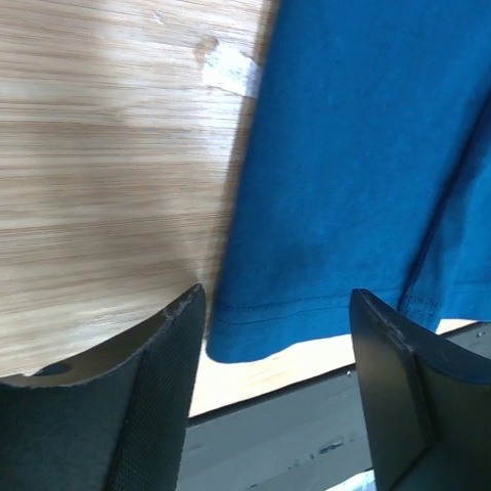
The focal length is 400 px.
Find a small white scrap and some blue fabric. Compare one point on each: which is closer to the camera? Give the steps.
Small white scrap: pixel (229, 71), depth ≈ 11.9 cm
Blue fabric: pixel (420, 132), depth ≈ 16.3 cm
Compare the depths: 11.9 < 16.3
Closer to the camera: small white scrap
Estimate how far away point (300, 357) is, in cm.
19.8
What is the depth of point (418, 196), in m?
0.18
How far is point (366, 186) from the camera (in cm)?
16.3
